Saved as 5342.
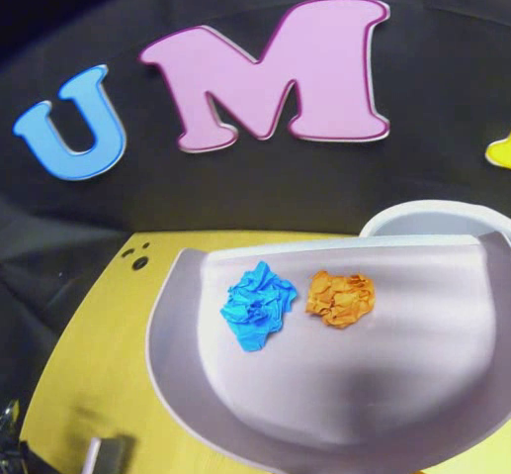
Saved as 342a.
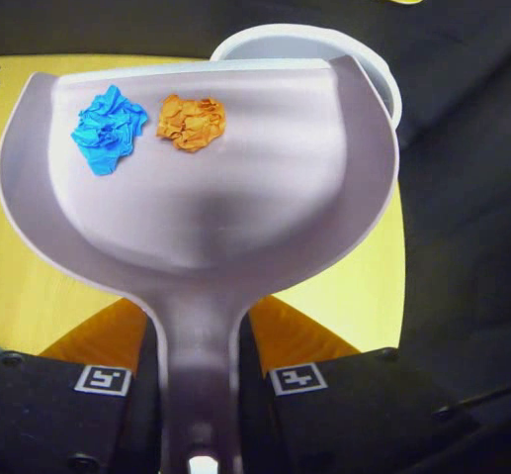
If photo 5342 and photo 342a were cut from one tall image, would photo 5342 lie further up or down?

up

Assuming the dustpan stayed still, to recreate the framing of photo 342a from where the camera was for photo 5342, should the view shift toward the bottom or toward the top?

toward the bottom

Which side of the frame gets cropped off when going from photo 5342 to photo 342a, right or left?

left

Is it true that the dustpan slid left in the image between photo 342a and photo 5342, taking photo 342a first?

no

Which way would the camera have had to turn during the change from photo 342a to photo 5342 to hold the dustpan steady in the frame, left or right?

right

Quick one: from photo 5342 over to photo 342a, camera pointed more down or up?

down

